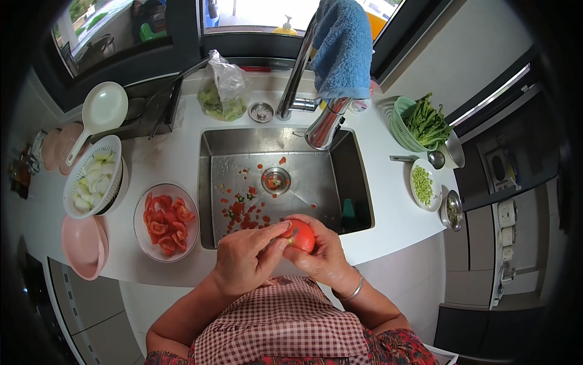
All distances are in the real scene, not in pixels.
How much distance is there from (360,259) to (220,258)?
0.44 m

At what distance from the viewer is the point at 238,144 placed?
808 millimetres

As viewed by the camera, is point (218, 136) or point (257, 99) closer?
point (257, 99)

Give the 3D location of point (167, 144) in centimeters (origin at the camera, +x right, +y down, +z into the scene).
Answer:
(-40.2, -13.9, 50.9)

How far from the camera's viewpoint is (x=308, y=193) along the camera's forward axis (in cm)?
81.1

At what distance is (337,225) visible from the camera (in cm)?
80.6

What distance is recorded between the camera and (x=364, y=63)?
17.2cm

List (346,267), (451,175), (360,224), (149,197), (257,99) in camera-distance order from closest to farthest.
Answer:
(346,267)
(149,197)
(257,99)
(360,224)
(451,175)

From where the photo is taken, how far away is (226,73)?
35.8cm

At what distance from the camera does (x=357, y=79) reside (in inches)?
7.25

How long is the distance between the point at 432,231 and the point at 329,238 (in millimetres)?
653

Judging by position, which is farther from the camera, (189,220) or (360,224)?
(360,224)

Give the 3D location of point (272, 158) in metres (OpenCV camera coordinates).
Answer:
(-0.076, -0.123, 0.831)

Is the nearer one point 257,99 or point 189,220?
point 189,220

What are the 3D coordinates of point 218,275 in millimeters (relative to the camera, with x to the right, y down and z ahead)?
(-115, 143, 259)

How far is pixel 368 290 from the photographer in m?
0.28

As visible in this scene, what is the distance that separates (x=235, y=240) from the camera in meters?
0.26

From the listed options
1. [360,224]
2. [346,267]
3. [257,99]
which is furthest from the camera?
[360,224]

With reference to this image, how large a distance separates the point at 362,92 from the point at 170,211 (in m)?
0.51

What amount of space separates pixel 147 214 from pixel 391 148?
2.972 ft

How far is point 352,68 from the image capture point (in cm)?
17.7

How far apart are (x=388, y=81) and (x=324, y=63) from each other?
0.61 meters

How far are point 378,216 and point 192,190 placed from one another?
1.963 ft
